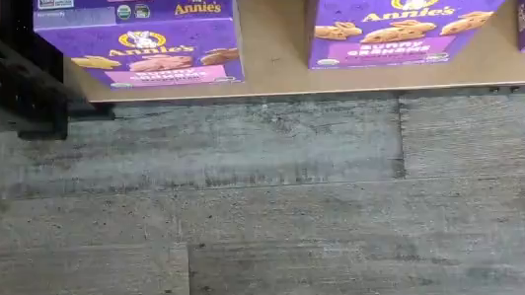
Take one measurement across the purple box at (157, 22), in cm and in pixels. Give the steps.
True size: about 13.8 cm
Opposite edges: (35, 29), (237, 19)
Size in the image = sqrt((237 - 35)^2 + (29 - 19)^2) = 202 px
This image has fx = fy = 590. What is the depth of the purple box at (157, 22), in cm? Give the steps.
Distance = focal length * true size / size in the image = 590 * 13.8 / 202 = 40.3 cm
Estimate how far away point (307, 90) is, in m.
0.599
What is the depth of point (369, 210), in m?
0.643
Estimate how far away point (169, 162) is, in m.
0.668
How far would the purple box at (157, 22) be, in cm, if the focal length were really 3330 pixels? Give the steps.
Distance = focal length * true size / size in the image = 3330 * 13.8 / 202 = 227.5 cm
